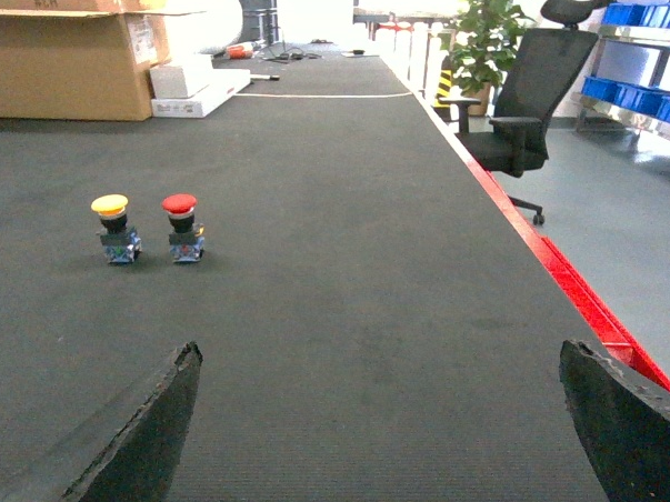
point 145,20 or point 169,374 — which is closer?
point 169,374

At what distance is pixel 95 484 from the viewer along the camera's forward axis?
6.4cm

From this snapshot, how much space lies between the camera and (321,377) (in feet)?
1.264

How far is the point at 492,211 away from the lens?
2.316 feet

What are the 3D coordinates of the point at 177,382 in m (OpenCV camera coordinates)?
(-0.031, 0.026, 0.087)

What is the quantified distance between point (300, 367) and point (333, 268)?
17.1 centimetres

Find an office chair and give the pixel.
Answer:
(530, 97)

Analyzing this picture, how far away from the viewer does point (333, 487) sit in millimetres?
303

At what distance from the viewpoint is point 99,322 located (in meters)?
0.446

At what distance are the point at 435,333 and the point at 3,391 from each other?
1.250 feet

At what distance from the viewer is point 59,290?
495 millimetres

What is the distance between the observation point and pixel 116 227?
52.2 centimetres

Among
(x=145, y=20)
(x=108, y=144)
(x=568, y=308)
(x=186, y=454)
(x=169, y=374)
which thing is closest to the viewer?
(x=169, y=374)

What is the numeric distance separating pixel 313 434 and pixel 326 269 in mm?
235

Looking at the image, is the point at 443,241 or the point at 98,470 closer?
the point at 98,470

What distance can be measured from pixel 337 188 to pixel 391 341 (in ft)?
1.330

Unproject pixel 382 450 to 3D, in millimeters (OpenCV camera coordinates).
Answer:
(35, 148, 326)

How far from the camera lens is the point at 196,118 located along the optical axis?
118.4 centimetres
